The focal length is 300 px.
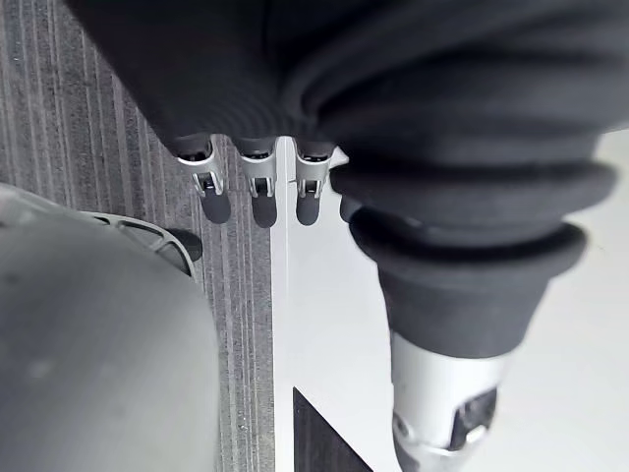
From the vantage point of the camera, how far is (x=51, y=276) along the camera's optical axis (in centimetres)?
14.4

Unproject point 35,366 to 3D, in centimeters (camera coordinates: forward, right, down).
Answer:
(11.2, -11.0, 4.7)

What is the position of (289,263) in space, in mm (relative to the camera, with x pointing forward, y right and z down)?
(563, -65, 36)

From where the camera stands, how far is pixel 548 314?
0.22 meters

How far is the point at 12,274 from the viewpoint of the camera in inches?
5.22

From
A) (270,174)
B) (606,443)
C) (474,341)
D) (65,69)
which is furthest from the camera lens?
(65,69)

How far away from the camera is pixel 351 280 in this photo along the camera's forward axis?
0.44m

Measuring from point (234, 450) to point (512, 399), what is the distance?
24.88 inches

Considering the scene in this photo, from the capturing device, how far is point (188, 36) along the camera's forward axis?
55 mm

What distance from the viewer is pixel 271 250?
1.990 ft

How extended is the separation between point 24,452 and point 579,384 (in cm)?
30.7

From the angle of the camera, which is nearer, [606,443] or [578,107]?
[578,107]

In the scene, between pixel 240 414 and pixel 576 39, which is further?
pixel 240 414

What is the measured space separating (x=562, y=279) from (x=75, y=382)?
0.936 ft

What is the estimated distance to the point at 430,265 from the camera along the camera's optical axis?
0.179 ft

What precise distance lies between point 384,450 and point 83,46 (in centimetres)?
70.5

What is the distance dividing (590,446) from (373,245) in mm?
281

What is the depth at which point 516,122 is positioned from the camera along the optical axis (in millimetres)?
41

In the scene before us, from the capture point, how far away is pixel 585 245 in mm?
58

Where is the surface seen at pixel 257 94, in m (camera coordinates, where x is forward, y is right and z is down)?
(0.066, -0.014, -0.033)

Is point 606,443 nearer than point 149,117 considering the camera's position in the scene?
No

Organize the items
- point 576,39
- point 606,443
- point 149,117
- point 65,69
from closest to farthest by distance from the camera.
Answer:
point 576,39, point 149,117, point 606,443, point 65,69

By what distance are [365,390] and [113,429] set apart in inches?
14.77
